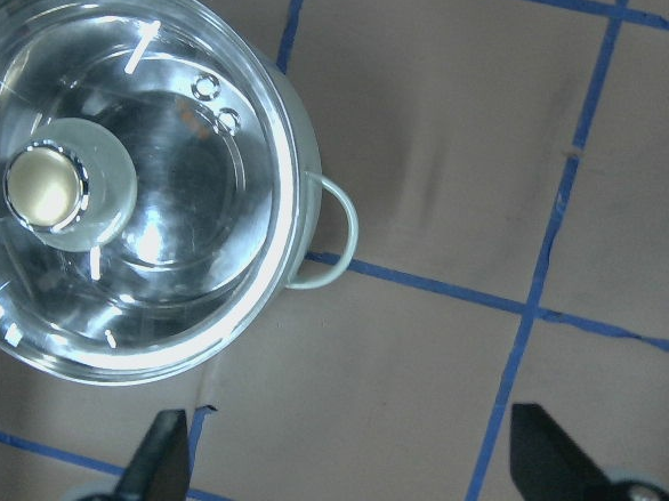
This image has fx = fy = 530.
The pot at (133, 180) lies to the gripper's left.
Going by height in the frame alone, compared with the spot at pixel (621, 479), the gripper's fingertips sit higher.
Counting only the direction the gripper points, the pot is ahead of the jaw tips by 131 mm.
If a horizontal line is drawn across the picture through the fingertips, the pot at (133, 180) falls above it.
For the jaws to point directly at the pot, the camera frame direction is up.
